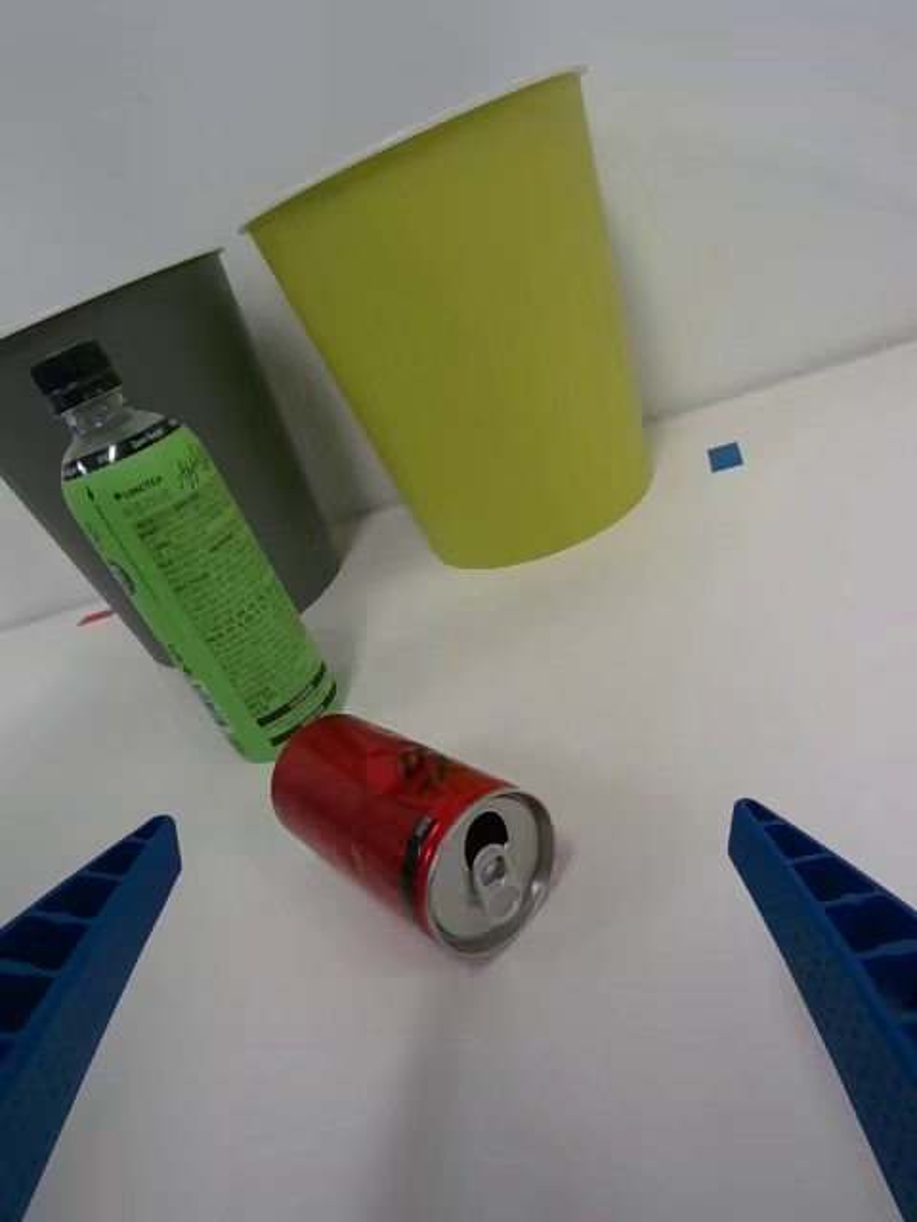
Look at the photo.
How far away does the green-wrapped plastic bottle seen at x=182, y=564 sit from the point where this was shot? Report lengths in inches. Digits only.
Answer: 12.9
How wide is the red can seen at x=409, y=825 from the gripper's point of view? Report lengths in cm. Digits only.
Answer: 5.0
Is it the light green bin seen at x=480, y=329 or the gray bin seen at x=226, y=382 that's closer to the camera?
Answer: light green bin
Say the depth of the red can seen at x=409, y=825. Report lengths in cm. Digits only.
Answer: 22.5
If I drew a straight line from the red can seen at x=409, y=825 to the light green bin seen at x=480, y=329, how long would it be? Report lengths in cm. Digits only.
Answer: 26.4
